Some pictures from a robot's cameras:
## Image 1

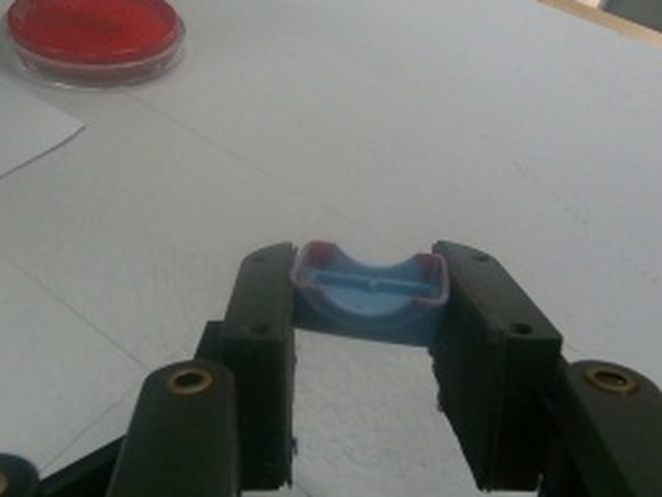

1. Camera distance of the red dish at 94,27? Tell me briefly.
Roughly 25.2 cm from the viewpoint.
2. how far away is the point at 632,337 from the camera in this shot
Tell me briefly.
19.5 cm or so.
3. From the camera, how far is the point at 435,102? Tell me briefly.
Somewhere near 28.4 cm.
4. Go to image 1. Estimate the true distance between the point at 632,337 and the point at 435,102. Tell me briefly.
Around 14.6 cm, point to point.
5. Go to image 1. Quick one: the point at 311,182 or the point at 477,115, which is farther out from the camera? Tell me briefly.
I think the point at 477,115.
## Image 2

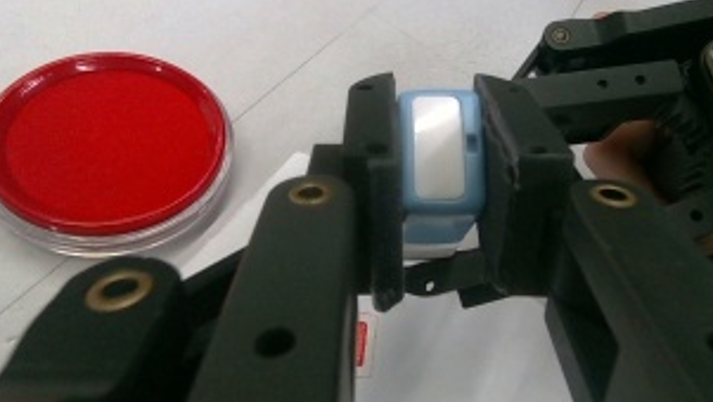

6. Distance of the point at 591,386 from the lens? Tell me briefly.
Somewhere near 7.2 cm.
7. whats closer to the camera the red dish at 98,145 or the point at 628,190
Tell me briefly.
The point at 628,190, it seems.
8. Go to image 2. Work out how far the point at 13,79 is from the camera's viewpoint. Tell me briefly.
The camera is 20.1 cm from the point at 13,79.
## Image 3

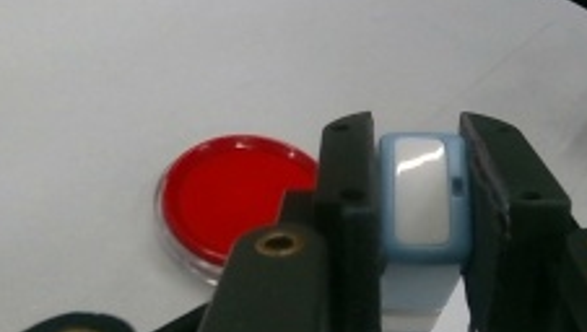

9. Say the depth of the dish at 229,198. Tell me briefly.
Estimated at 25.0 cm.
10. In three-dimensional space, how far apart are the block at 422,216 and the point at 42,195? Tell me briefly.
My estimate is 20.0 cm.
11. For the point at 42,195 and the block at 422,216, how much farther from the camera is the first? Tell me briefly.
About 15.5 cm.
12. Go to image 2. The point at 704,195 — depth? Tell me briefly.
I'd say 12.2 cm.
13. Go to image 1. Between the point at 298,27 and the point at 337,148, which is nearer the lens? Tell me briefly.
That would be the point at 337,148.
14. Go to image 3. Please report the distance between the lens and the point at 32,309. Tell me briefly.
Depth: 21.5 cm.
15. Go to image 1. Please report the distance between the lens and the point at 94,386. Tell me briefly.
The camera is 14.8 cm from the point at 94,386.
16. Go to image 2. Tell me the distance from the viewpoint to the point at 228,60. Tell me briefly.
Roughly 23.0 cm from the viewpoint.
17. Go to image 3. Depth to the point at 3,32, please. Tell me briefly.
Maybe 32.3 cm.
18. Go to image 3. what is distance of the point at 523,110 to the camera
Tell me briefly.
Close to 35.6 cm.
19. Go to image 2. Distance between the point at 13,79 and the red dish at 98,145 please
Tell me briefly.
About 5.4 cm.
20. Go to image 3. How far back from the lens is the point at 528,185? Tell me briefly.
Depth: 8.3 cm.
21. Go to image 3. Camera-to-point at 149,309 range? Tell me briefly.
I'd estimate 22.1 cm.
